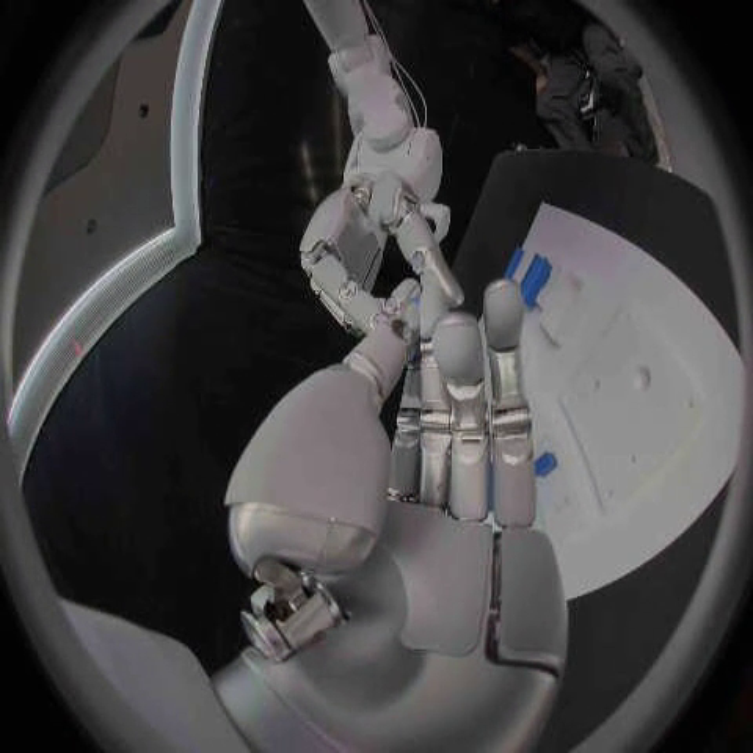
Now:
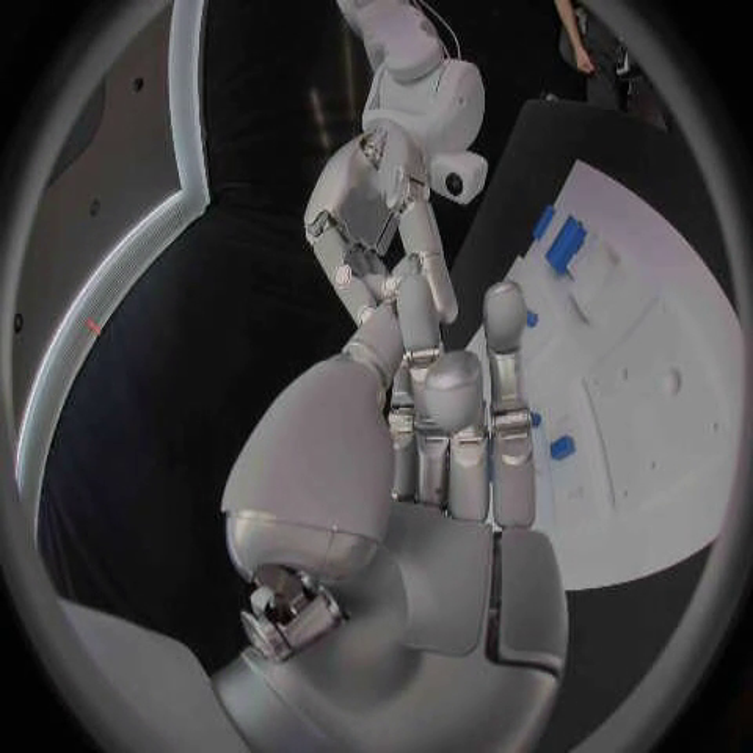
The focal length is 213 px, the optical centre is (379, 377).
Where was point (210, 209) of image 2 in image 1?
[201, 250]
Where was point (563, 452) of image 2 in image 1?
[547, 468]
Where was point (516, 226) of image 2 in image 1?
[490, 269]
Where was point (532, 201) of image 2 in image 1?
[504, 245]
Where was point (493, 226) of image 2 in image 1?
[469, 272]
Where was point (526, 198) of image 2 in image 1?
[498, 242]
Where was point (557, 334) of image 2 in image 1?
[531, 362]
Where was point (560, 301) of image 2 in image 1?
[533, 332]
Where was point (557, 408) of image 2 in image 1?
[536, 429]
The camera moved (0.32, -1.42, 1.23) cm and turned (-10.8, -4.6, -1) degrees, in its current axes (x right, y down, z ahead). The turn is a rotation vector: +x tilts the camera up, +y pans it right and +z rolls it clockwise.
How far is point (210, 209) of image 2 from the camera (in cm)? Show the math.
Match in image 1: (201, 250)
Lens distortion: too large to triangulate
Depth: about 118.8 cm
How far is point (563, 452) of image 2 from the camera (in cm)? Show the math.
Match in image 1: (547, 468)
Lens distortion: too large to triangulate
Depth: about 16.0 cm
